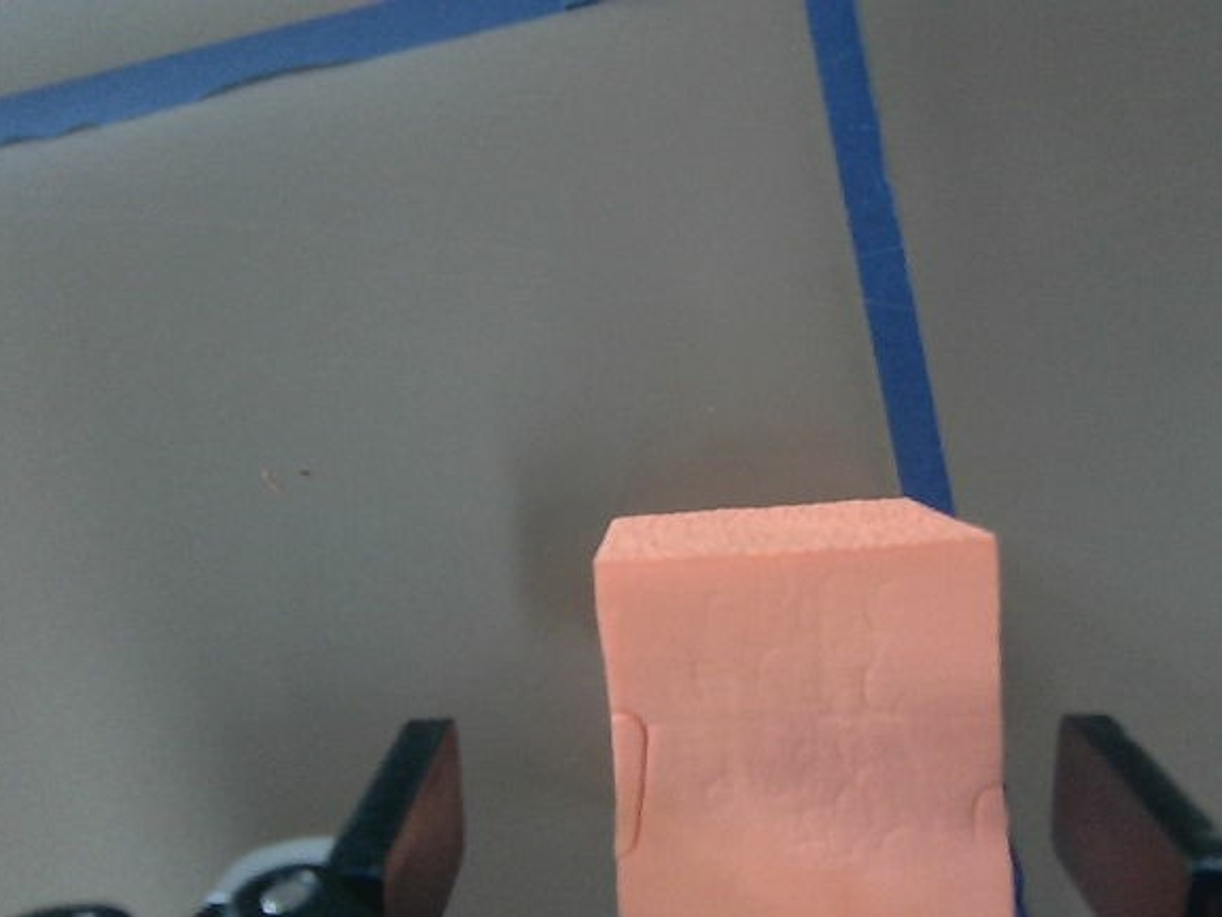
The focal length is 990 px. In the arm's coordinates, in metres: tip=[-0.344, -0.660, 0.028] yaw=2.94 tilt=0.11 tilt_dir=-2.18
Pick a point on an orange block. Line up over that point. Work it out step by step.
Orange block: at (805, 652)
Where the gripper would land: (754, 746)
Gap right in the picture ≈ 0.006 m
Gap up in the picture ≈ 0.020 m
Picture right, in the arm's axes = (cos(yaw), sin(yaw)) = (cos(2.94), sin(2.94)) = (-0.980, 0.200)
Picture up, in the arm's axes = (-sin(yaw), cos(yaw)) = (-0.200, -0.980)
Move = gap right × picture right + gap up × picture up = 0.006 × (-0.980, 0.200) + 0.020 × (-0.200, -0.980) = (-0.010, -0.018) m
New position = tip + move = (-0.344, -0.660) + (-0.010, -0.018) = (-0.354, -0.678) m
Distance to move = √((-0.010)² + (-0.018)²) = 0.021 m
Lined up already (within 0.02 m)? 0.021 ≥ 0.02, so no
